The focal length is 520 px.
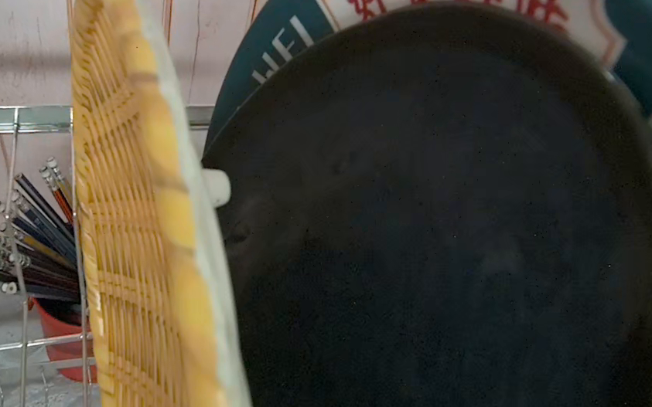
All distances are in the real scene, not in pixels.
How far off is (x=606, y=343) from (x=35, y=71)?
1.409 feet

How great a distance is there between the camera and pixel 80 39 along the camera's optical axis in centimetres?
14.4

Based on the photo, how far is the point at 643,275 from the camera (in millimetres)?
95

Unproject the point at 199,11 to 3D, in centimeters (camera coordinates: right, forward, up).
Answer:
(-10.2, 39.2, 14.2)

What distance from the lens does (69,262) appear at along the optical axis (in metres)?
0.376

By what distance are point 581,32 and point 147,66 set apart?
79 millimetres

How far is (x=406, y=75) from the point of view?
0.432 feet

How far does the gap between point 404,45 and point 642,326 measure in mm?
74

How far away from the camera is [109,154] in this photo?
15.6cm

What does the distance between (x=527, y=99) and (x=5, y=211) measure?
35.4 centimetres

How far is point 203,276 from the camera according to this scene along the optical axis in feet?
0.211

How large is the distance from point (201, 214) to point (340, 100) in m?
0.088

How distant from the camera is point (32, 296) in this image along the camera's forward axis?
336 mm

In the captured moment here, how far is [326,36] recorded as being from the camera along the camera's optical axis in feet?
0.504

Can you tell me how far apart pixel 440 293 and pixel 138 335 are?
9.6 centimetres

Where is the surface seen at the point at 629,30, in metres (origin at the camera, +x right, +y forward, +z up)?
(0.049, 0.095, 0.027)

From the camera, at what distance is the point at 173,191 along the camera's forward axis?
0.067 metres

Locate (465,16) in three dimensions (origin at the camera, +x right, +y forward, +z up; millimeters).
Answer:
(29, 119, 39)
